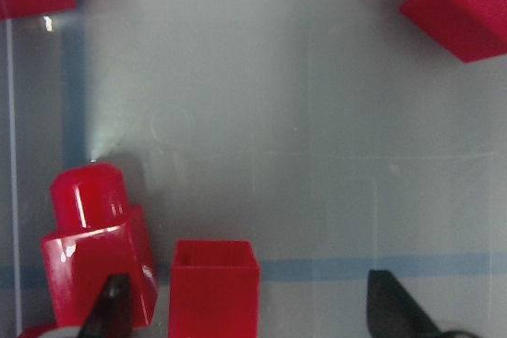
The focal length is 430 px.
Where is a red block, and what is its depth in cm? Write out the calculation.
Location: (216, 273)
Endpoints: (170, 295), (258, 297)
Size in pixels = sqrt((258 - 170)^2 + (297 - 295)^2) = 88 px
Physical size: about 3.0 cm
Distance = focal length * physical size / size in pixels = 430 * 3.0 / 88 = 14.7 cm
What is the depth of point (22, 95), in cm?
18.1
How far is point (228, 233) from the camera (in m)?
0.187
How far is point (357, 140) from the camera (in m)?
0.190
